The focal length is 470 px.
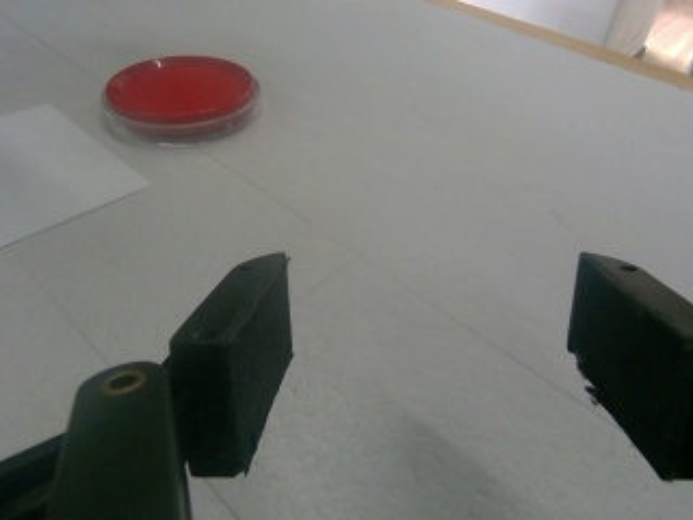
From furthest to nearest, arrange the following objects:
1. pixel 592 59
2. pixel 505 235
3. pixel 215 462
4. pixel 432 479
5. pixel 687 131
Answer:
pixel 592 59
pixel 687 131
pixel 505 235
pixel 432 479
pixel 215 462

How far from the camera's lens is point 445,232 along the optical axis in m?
0.20

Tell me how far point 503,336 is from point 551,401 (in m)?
0.03

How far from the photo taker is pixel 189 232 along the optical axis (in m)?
0.20

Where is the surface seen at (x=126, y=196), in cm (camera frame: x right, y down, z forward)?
(-9.5, -2.8, 21.3)

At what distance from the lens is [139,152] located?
237 millimetres

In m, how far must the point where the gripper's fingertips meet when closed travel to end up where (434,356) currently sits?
0.05

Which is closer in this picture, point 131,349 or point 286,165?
point 131,349

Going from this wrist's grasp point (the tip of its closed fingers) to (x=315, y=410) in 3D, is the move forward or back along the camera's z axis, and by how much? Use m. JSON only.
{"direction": "forward", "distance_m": 0.030}

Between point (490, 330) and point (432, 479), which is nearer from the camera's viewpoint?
point (432, 479)

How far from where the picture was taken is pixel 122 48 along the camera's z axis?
32.7 centimetres

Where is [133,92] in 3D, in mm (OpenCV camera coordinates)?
(-111, -88, 256)

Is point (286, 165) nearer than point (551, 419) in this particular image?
No

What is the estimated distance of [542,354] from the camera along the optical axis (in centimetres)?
15.6

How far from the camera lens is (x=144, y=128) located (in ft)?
0.78

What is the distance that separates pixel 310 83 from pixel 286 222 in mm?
135

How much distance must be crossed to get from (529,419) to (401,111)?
195mm

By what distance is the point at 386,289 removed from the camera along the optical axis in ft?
0.58

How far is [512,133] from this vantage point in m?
0.26

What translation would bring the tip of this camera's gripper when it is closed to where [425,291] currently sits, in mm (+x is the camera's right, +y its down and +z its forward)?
(11, 5, 65)

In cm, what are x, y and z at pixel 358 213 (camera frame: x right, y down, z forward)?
(0.6, -2.0, 20.8)

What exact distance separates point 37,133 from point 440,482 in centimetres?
25.0

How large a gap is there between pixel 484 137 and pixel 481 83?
72mm

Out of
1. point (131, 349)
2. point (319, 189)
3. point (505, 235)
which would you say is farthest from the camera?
point (319, 189)

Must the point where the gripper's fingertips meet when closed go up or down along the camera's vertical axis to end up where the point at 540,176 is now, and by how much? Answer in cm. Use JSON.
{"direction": "up", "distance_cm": 4.9}

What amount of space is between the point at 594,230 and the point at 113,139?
0.775 feet

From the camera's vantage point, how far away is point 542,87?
308mm
